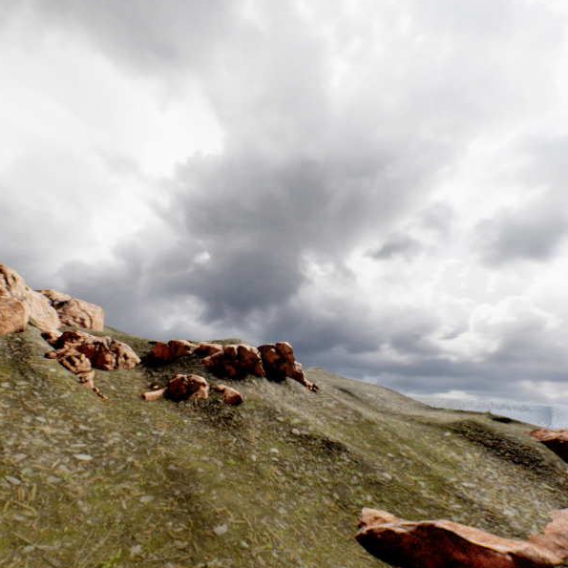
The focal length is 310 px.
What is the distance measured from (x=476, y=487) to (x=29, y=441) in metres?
52.0

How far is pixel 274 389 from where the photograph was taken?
5603cm

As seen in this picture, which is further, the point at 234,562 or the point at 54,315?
the point at 54,315

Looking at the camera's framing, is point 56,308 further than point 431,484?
Yes

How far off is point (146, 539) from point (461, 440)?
180 ft

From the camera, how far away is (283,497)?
30615mm

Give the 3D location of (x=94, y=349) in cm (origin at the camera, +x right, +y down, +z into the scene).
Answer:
(-3137, 1110, 5050)

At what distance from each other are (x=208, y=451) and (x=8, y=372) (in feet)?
82.5

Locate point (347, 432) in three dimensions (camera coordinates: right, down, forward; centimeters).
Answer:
(1022, 2396, 4838)

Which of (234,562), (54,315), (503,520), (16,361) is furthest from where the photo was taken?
(54,315)

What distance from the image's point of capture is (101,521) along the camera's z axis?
2299 cm

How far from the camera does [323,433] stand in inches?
1736

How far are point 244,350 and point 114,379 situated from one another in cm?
2183

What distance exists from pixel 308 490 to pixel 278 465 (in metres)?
4.47

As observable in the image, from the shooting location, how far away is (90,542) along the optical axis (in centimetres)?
2112

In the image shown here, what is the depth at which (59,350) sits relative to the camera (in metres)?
44.2

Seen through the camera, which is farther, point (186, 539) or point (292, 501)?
point (292, 501)

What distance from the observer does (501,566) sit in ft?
85.3

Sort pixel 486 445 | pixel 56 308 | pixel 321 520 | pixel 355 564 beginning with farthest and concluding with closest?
pixel 56 308 > pixel 486 445 > pixel 321 520 > pixel 355 564

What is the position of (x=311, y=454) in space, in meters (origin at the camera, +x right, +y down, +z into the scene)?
(3.60, 22.32, 39.31)

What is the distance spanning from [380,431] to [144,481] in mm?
38287

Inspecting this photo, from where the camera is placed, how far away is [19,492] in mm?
22833

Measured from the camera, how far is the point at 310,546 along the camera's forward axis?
25.3 metres
